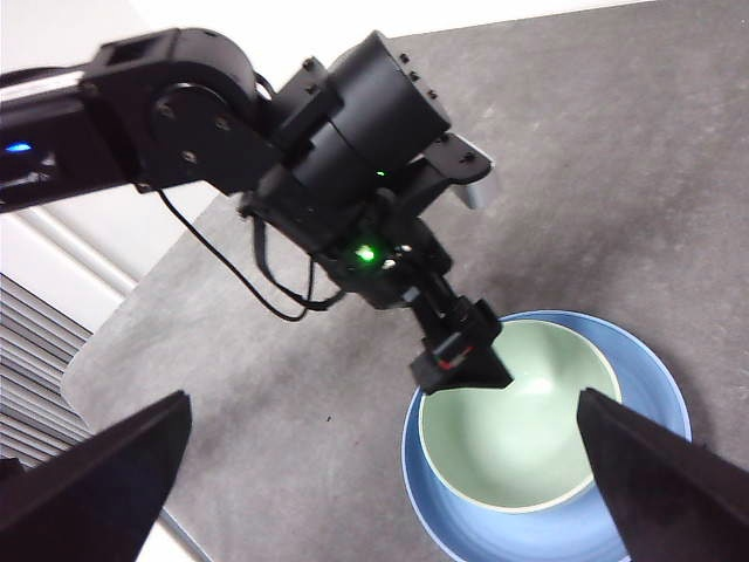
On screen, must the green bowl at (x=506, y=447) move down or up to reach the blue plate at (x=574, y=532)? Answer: Down
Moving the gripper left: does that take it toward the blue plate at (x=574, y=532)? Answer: No
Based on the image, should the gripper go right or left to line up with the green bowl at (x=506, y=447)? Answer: Right
